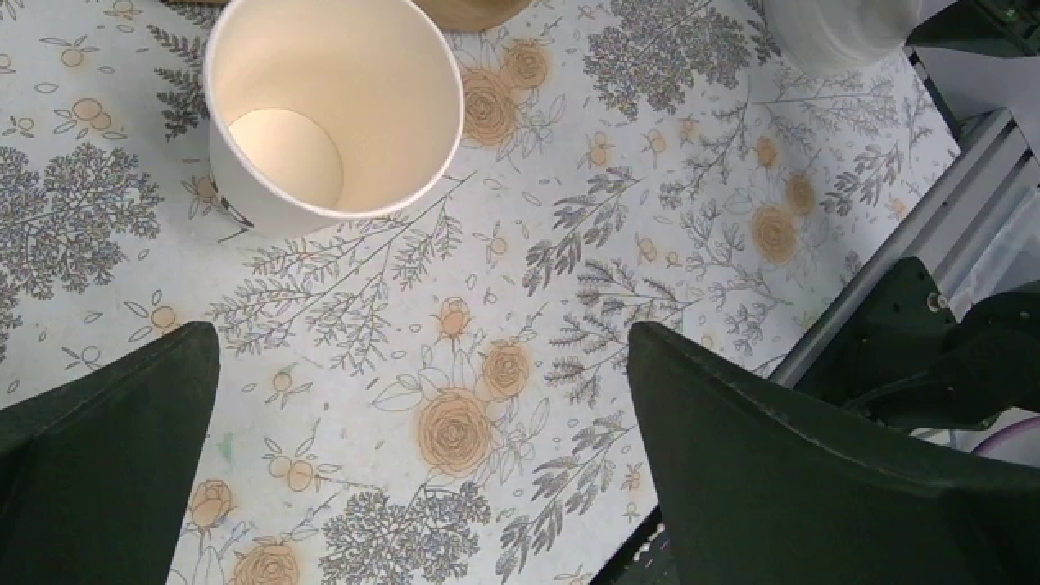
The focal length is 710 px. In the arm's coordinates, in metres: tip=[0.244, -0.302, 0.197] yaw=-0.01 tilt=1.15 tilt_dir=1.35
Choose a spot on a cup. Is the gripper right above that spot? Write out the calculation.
Cup: pixel (333, 76)
Going straight down, the gripper lands at: (258, 365)
Error right in the image: about 0.015 m
Error up in the image: about 0.119 m
Image right, in the arm's axes = (cos(yaw), sin(yaw)) = (cos(-0.01), sin(-0.01)) = (1.000, -0.010)
Image up, in the arm's axes = (-sin(yaw), cos(yaw)) = (0.010, 1.000)
Move = error right * image right + error up * image up = 0.015 * (1.000, -0.010) + 0.119 * (0.010, 1.000) = (0.016, 0.119) m
Goal = tip + move = (0.244, -0.302) + (0.016, 0.119) = (0.260, -0.183) m
Distance to move = sqrt(0.016^2 + 0.119^2) = 0.120 m
Lined up (within 0.02 m)? 0.120 >= 0.02, so no
